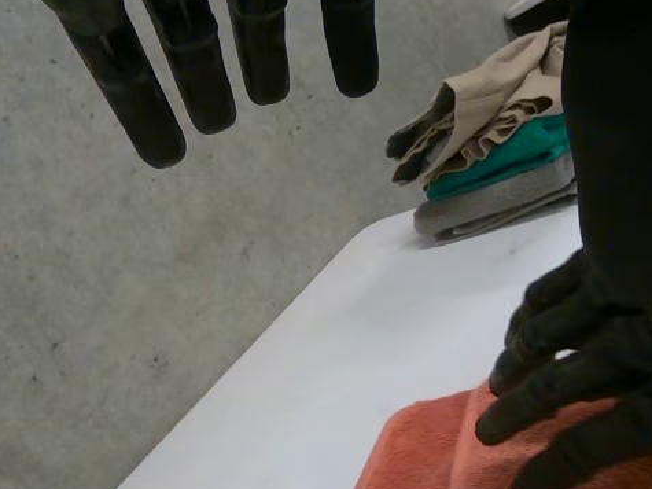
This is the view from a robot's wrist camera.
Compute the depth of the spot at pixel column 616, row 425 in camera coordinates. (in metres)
The camera is 0.205 m from the spot at pixel column 616, row 425.
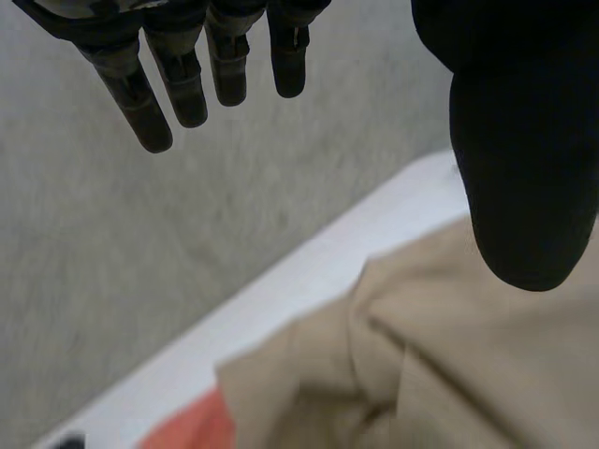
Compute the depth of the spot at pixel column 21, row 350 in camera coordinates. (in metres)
The camera is 0.540 m from the spot at pixel column 21, row 350.
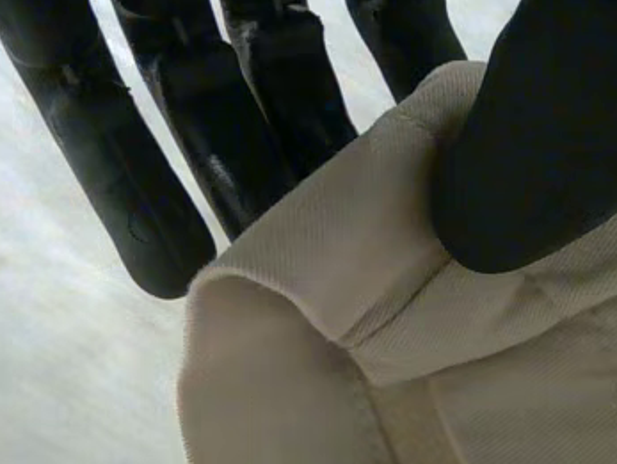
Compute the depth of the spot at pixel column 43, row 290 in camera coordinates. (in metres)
The camera is 0.625 m from the spot at pixel column 43, row 290.
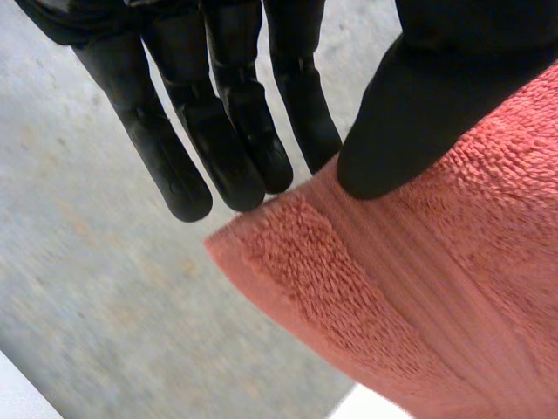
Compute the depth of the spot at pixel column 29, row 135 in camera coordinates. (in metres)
The camera is 0.628 m from the spot at pixel column 29, row 135.
